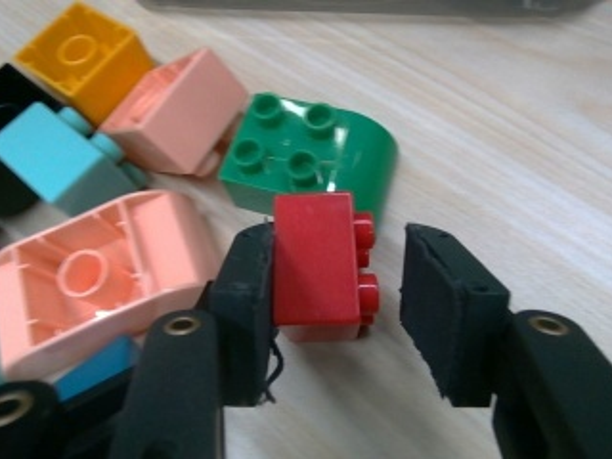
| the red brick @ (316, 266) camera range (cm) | 8.8 |
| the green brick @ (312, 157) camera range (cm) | 11.8 |
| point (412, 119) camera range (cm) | 14.4 |
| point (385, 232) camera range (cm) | 12.9 |
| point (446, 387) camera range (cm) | 7.5 |
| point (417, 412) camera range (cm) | 10.9 |
